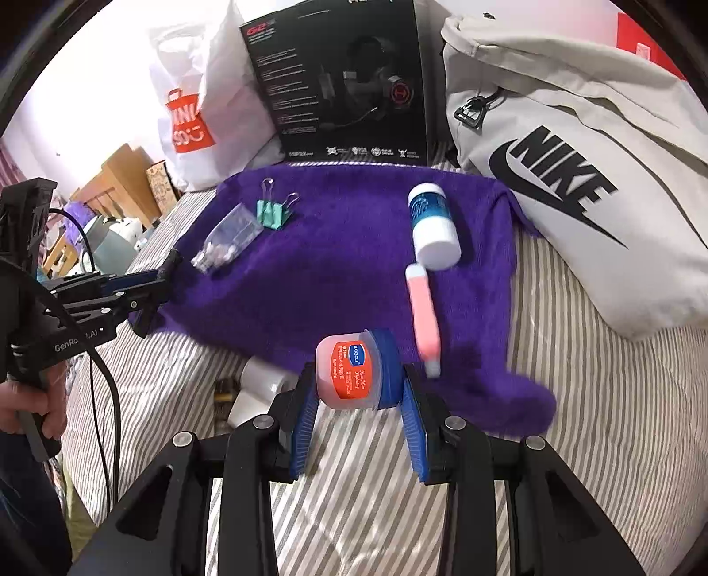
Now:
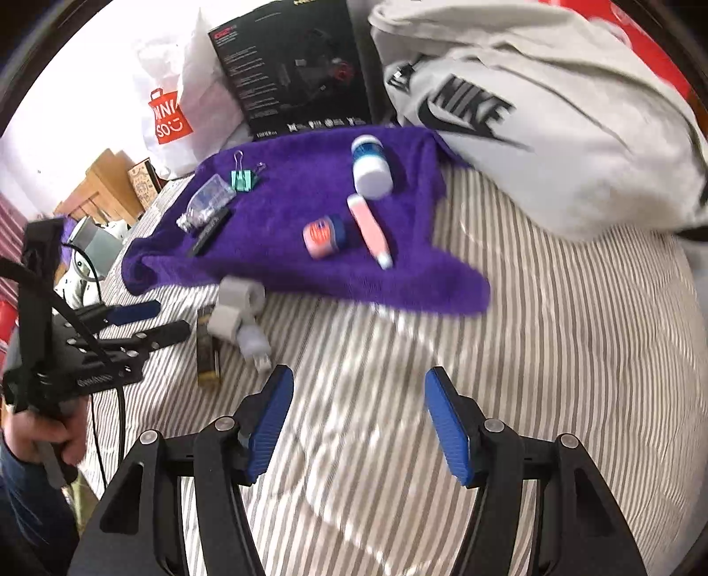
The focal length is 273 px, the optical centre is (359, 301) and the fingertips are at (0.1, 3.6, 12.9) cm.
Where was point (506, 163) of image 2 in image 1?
[590, 251]
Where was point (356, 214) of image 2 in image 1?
[412, 291]
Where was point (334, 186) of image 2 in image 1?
[384, 237]
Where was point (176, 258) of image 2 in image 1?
[191, 306]
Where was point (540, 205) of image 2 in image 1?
[615, 305]
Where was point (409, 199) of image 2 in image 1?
[478, 274]
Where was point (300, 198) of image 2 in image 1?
[341, 248]
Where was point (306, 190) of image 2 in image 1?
[349, 238]
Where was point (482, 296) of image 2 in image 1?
[548, 415]
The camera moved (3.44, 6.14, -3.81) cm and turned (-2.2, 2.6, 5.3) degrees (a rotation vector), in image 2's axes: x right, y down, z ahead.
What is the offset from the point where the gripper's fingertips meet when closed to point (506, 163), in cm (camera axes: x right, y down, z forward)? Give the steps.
Match in image 1: (590, 251)
Lens distortion: too large to triangulate
Depth by eye ≈ 19.4 cm
Right of the camera ≈ 13.0 cm
Down from the camera ≈ -12.2 cm
Offset = (right, down, depth) - fingertips = (13.0, -12.2, 19.4) - (0.1, 3.6, 12.9) = (12.9, -15.8, 6.5) cm
If I closed now, would that point be between the fingertips? no
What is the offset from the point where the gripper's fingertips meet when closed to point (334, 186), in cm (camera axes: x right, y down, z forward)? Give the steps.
Match in image 1: (384, 237)
Lens distortion: too large to triangulate
Depth by eye ≈ 27.6 cm
Right of the camera ≈ -2.7 cm
Down from the camera ≈ -12.4 cm
Offset = (right, down, depth) - fingertips = (-2.7, -12.4, 27.6) - (0.1, 3.6, 12.9) = (-2.8, -16.0, 14.7) cm
If I closed now, would that point be between the fingertips? no
